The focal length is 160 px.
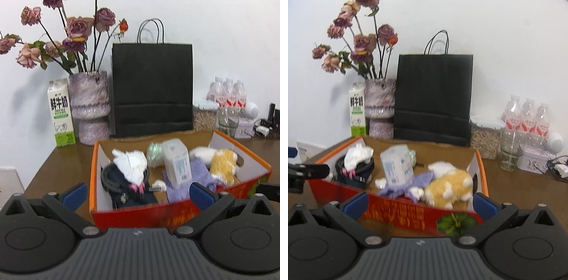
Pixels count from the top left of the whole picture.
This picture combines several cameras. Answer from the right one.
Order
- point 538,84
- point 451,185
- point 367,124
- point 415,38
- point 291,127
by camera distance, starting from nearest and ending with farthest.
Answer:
point 451,185 → point 538,84 → point 415,38 → point 367,124 → point 291,127

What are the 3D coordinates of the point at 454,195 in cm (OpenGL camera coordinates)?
(4.8, -9.7, -27.1)

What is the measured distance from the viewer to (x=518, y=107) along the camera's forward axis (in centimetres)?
48.9

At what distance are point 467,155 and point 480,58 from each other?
0.366m

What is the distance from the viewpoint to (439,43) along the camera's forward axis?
53.3cm

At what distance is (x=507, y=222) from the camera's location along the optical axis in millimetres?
68

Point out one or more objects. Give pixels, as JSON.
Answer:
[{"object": "clear glass jar", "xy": [510, 149]}]

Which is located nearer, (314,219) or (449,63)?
(314,219)

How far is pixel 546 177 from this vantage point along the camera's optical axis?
406 mm

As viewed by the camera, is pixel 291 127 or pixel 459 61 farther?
pixel 291 127

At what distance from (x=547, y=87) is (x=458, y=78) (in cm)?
36.1

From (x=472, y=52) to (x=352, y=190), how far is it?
22.47 inches

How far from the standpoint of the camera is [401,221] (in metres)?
0.220

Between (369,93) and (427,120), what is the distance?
23.4 cm

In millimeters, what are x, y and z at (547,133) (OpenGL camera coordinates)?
(440, 34, -471)

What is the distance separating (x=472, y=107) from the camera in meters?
0.576

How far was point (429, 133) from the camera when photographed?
21.07 inches

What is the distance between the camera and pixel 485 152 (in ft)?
1.653
